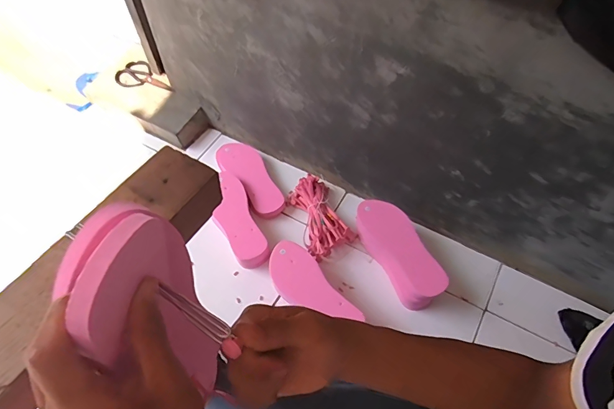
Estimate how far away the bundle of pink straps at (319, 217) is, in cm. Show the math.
Edges: (299, 179), (338, 245)
Real size ≈ 18.2 cm
Size in pixels = sqrt((338 - 299)^2 + (245 - 179)^2) = 77 px
Focal length ≈ 390 px
Distance from the camera = focal length * real size / size in pixels = 390 * 18.2 / 77 = 92.2 cm
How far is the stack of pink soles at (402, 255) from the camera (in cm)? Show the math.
Edges: (363, 200), (431, 302)
Real size ≈ 26.5 cm
Size in pixels = sqrt((431 - 363)^2 + (302 - 200)^2) = 123 px
Distance from the camera = focal length * real size / size in pixels = 390 * 26.5 / 123 = 84.0 cm
